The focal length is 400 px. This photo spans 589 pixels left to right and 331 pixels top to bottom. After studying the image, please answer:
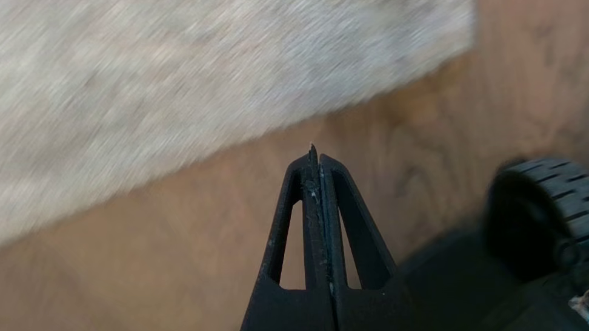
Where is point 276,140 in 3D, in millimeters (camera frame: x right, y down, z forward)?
(-19, -25, 408)

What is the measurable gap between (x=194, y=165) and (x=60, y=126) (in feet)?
0.408

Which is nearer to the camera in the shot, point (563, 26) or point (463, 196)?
point (563, 26)

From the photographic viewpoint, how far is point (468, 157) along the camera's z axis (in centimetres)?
49.0

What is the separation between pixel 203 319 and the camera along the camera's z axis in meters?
0.540

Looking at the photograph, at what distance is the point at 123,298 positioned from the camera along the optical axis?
484 millimetres

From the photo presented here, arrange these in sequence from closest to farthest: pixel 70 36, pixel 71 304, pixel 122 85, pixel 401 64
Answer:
pixel 70 36
pixel 122 85
pixel 401 64
pixel 71 304

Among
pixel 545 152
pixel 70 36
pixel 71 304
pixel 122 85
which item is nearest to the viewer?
pixel 70 36

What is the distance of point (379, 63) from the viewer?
14.36 inches

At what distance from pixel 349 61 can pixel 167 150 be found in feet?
0.622

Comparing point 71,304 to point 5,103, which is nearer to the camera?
point 5,103

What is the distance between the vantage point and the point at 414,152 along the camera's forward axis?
46.6 centimetres

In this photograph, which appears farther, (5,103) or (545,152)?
(545,152)

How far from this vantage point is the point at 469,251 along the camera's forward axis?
0.497 meters

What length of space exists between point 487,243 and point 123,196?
0.442 meters

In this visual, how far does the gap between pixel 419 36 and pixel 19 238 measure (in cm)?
45.1

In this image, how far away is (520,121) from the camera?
0.478 metres

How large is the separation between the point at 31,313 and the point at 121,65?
0.354 m

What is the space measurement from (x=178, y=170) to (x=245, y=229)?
0.115m

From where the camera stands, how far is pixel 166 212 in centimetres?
42.5

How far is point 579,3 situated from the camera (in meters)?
0.409

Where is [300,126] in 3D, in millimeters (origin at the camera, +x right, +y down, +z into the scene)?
(5, -39, 407)

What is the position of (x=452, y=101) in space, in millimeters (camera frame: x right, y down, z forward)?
(172, -69, 439)
